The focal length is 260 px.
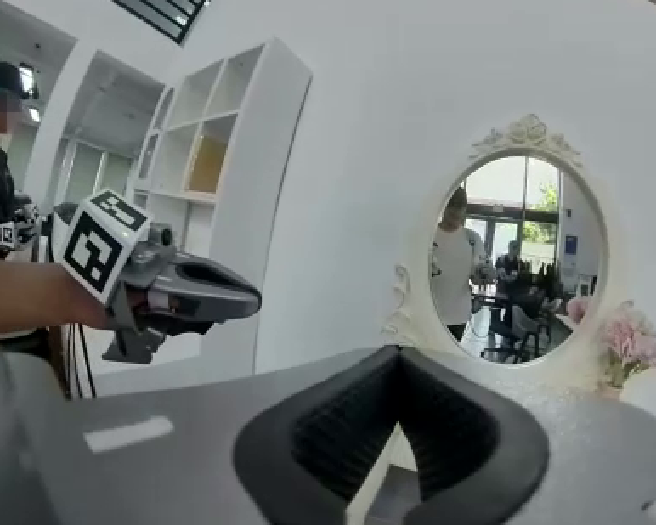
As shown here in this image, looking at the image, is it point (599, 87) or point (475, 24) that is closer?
point (599, 87)

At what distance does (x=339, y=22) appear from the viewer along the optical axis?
0.904m

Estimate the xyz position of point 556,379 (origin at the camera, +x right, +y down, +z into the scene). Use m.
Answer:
(0.519, 0.311, 0.444)

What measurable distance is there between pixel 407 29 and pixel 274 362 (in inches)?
53.95

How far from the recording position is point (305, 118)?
3.179 feet

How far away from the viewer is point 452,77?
603 millimetres

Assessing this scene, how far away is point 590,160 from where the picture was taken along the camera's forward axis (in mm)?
386

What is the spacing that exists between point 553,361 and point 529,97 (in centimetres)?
71.8

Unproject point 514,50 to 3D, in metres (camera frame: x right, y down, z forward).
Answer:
(0.535, -0.651, 0.482)

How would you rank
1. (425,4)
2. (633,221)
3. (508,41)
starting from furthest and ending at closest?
(425,4)
(508,41)
(633,221)

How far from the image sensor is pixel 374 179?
0.760 metres

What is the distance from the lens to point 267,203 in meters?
1.000

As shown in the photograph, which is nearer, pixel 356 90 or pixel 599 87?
pixel 599 87

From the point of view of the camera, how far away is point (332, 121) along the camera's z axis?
2.884 feet

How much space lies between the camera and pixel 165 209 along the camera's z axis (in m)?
1.300

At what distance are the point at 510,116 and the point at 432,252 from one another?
0.450 metres

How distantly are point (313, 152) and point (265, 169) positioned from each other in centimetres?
19.2
